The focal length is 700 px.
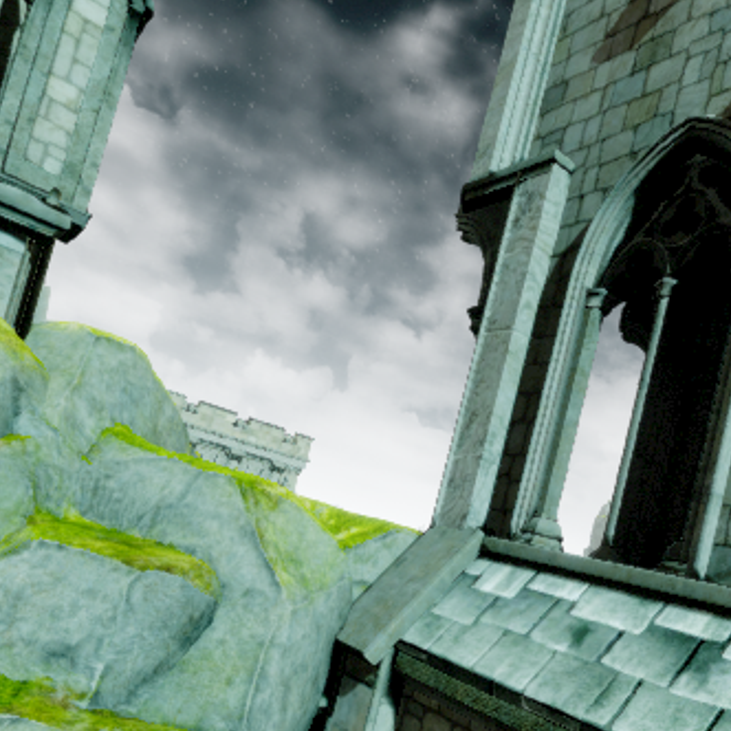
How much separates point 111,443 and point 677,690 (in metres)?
5.32

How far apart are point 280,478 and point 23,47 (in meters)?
42.1

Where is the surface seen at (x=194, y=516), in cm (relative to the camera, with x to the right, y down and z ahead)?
(-153, 141, 636)

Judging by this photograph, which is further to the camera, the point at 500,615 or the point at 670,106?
the point at 670,106

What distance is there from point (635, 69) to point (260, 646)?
23.7ft

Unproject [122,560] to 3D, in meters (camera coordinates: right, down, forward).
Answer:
(-1.88, 1.55, 5.43)

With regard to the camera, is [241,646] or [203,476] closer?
[241,646]

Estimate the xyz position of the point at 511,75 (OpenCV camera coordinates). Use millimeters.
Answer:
(1869, -3479, 9491)

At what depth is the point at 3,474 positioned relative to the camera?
608 cm

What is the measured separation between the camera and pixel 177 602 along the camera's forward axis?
553cm

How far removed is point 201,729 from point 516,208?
6.54 meters

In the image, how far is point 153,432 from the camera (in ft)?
25.0

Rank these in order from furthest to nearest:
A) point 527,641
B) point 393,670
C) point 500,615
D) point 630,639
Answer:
point 393,670 > point 500,615 > point 527,641 > point 630,639

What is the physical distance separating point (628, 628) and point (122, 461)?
4726 mm

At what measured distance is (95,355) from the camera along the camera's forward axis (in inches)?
281

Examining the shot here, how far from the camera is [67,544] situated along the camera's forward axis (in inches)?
216

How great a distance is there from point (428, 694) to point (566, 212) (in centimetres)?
553

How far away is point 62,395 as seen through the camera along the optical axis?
678 cm

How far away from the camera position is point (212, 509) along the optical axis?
636 centimetres

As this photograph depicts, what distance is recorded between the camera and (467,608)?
6.50 m

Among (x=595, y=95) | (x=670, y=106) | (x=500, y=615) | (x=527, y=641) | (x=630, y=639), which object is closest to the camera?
(x=630, y=639)

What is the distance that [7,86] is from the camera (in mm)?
7473

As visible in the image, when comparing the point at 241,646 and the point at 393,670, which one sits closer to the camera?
the point at 241,646
